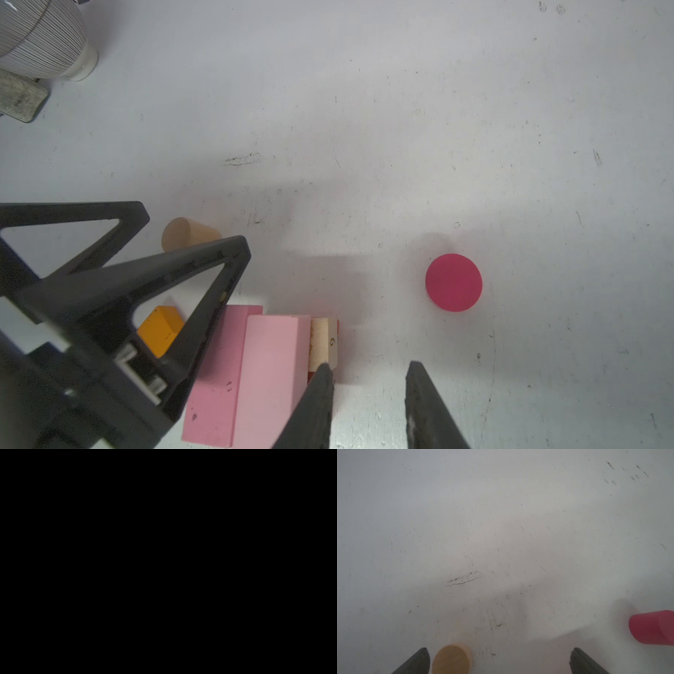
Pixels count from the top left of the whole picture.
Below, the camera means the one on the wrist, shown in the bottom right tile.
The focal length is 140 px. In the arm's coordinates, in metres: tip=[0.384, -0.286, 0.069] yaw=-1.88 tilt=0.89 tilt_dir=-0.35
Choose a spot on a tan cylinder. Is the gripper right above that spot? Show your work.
Tan cylinder: at (451, 666)
Where the gripper would land: (494, 653)
Gap right in the image ≈ -0.034 m
Gap up in the image ≈ -0.008 m
Image right, in the arm's axes = (cos(yaw), sin(yaw)) = (cos(-1.88), sin(-1.88)) = (-0.304, -0.953)
Image up, in the arm's axes = (-sin(yaw), cos(yaw)) = (0.953, -0.304)
Move = gap right × image right + gap up × image up = -0.034 × (-0.304, -0.953) + (-0.008) × (0.953, -0.304) = (0.003, 0.035) m
Goal = tip + move = (0.384, -0.286) + (0.003, 0.035) = (0.387, -0.251) m
Length of the move = √(0.003² + 0.035²) = 0.035 m
Lined up (within 0.02 m)? 0.035 ≥ 0.02, so no
